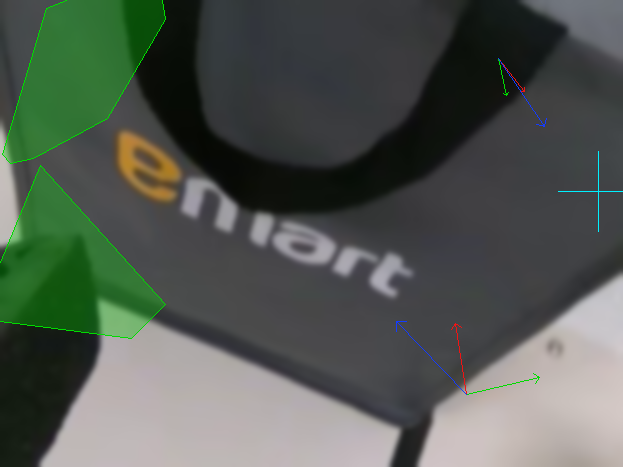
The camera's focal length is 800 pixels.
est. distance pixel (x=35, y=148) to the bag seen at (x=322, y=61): 22 cm
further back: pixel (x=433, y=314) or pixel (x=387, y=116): pixel (x=433, y=314)
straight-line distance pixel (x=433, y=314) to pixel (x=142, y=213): 16 cm
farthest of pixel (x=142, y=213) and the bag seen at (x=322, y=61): pixel (x=142, y=213)
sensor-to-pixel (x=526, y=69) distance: 21 cm
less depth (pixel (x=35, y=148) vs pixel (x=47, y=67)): pixel (x=47, y=67)
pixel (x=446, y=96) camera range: 24 cm
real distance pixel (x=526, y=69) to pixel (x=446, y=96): 3 cm
